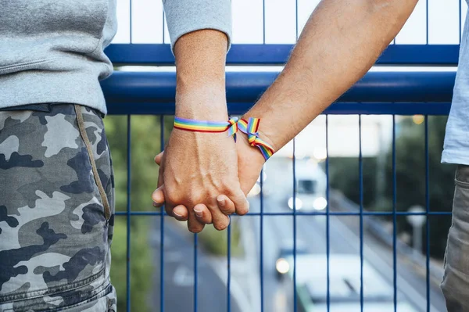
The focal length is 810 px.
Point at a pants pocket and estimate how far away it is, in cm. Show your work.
Pixel: (92, 161)
Opposite edges: (76, 105), (109, 219)
Size in the image = √((109 − 76)² + (219 − 105)²) = 119 px
Actual size ≈ 15.0 cm
Distance = focal length × actual size / size in the image = 810 × 15.0 / 119 = 102.1 cm
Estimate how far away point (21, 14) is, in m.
1.008
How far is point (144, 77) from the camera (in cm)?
126.8
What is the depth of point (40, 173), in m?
0.996
